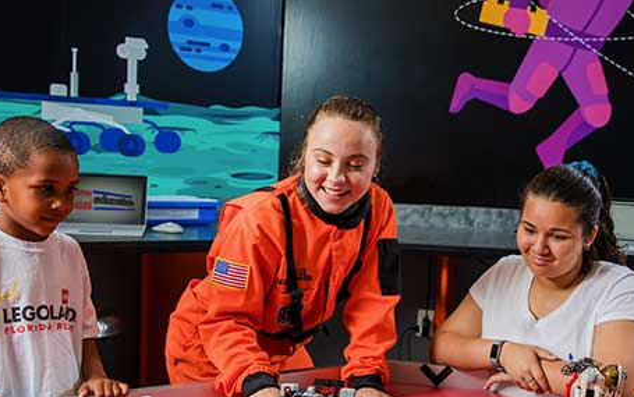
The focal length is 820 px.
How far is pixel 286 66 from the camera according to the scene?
413 cm

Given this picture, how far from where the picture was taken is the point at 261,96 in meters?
4.21

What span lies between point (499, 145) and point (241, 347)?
96.0 inches

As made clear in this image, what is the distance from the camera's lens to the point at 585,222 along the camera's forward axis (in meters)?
1.92

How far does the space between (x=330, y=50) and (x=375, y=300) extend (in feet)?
7.40

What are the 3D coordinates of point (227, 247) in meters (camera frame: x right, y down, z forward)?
(-0.20, 0.11, 1.88)

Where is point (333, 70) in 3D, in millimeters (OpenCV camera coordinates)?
(85, -615, 4037)

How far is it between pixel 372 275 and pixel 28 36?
7.67 ft

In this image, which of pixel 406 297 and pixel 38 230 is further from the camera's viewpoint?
pixel 406 297

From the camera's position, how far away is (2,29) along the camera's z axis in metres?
3.65

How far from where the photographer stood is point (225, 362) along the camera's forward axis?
1.73m

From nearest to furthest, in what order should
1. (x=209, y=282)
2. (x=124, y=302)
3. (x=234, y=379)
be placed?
1. (x=234, y=379)
2. (x=209, y=282)
3. (x=124, y=302)

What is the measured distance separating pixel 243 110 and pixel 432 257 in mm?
1320

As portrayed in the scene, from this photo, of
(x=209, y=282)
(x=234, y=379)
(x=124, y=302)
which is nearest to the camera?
(x=234, y=379)

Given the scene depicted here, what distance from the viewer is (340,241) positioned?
6.35 ft

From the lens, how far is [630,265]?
3.14 metres

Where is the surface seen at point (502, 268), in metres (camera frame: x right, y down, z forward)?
(0.49, 0.18, 2.13)

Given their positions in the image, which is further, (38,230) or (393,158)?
(393,158)

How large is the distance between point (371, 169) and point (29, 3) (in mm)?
2420

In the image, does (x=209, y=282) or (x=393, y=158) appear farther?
(x=393, y=158)

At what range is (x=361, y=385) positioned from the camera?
1778mm

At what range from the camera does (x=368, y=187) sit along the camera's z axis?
1.90 m

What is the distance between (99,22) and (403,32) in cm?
139
